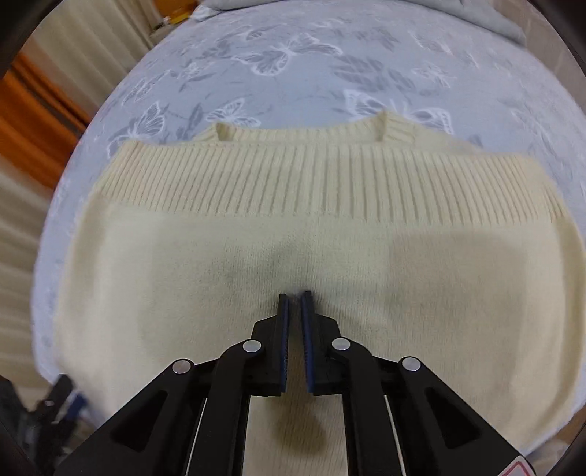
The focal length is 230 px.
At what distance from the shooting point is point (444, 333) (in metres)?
0.10

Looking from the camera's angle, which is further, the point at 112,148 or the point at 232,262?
the point at 112,148

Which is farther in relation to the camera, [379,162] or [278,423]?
[379,162]

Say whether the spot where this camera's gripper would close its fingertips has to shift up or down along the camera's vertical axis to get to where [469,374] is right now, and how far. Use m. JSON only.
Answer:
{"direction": "down", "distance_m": 0.033}

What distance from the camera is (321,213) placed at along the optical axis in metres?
0.13

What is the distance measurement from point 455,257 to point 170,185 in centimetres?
20.5

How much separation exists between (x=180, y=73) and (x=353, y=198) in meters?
0.39

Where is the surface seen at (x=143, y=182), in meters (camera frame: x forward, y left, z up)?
(0.161, 0.132, 0.057)

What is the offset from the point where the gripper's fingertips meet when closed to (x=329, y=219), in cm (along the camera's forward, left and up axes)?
(0.1, -1.9, 5.3)

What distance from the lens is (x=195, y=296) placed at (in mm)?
124

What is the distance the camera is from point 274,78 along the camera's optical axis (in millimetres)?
208

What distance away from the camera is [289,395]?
0.10 metres

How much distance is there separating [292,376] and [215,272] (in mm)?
72

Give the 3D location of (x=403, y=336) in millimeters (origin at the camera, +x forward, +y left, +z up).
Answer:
(100, -55, -45)

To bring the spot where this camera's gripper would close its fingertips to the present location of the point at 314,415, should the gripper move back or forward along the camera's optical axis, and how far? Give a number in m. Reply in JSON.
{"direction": "back", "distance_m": 0.038}

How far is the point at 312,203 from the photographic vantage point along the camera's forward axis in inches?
5.33

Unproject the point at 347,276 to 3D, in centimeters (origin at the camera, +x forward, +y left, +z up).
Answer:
(11.7, -2.8, -1.5)

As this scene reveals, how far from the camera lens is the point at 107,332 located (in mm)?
123

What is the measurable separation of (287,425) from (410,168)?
6.71 inches

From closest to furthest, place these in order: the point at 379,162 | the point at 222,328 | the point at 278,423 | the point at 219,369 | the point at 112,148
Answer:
the point at 219,369
the point at 278,423
the point at 222,328
the point at 379,162
the point at 112,148

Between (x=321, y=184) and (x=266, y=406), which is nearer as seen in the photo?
(x=266, y=406)

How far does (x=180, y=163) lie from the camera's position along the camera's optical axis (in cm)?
16.3

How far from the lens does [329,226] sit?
12.8 cm

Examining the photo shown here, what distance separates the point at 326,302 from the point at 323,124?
0.14 metres

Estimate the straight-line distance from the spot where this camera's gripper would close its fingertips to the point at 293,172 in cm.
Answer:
8.8

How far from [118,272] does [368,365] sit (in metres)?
0.18

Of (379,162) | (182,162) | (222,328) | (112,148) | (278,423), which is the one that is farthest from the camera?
(112,148)
